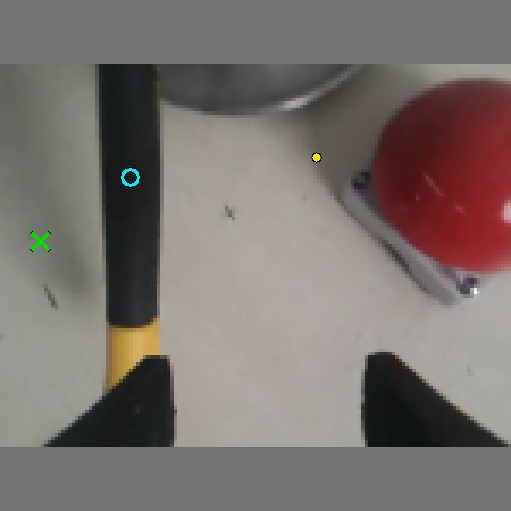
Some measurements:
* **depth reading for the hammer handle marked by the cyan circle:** 18.2 cm
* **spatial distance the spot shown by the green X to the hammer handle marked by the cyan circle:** 11.9 cm
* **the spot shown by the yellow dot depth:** 27.8 cm
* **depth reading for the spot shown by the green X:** 27.5 cm
